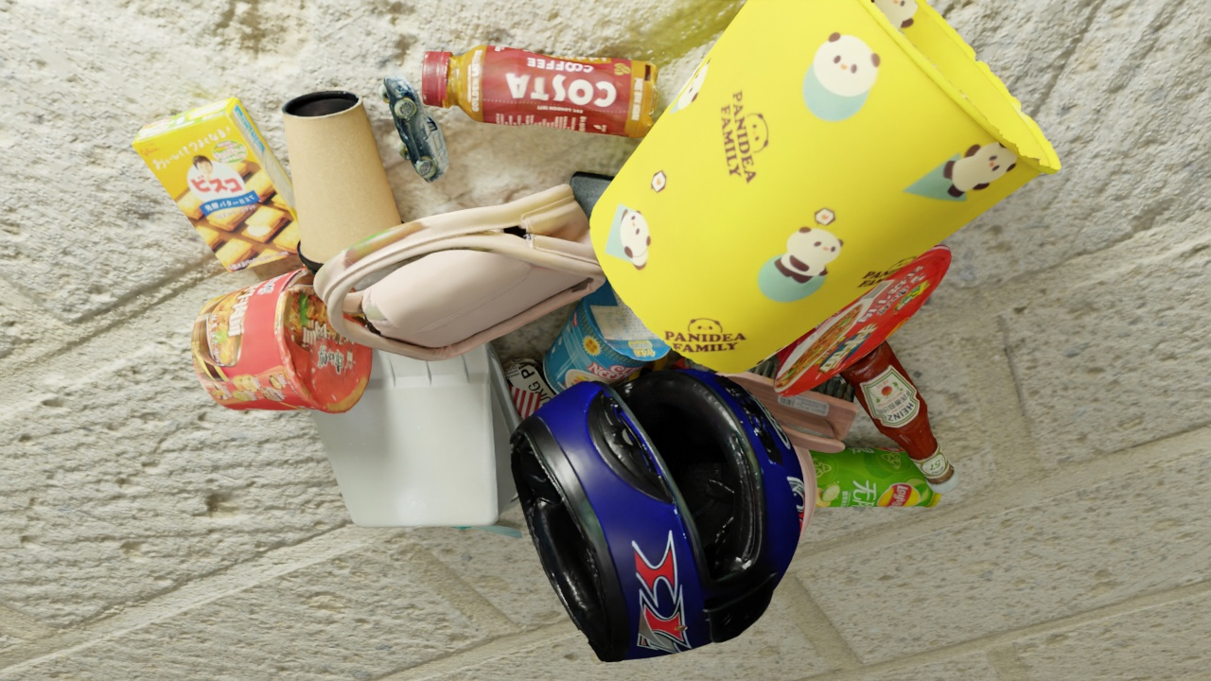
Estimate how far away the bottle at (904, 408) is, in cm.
90.9
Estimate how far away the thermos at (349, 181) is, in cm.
70.3
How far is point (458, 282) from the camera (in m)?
0.636
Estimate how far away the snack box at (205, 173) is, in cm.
72.8
